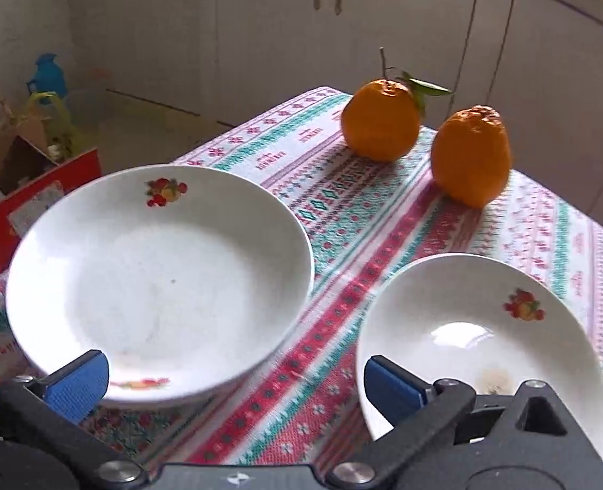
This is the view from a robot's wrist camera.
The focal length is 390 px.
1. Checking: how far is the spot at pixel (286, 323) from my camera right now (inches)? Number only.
7.7
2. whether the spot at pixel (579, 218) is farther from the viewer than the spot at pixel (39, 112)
No
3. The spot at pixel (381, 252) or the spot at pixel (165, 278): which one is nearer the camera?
spot at pixel (165, 278)
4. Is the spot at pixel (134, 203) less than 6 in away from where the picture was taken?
No
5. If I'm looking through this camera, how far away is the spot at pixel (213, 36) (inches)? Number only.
44.8
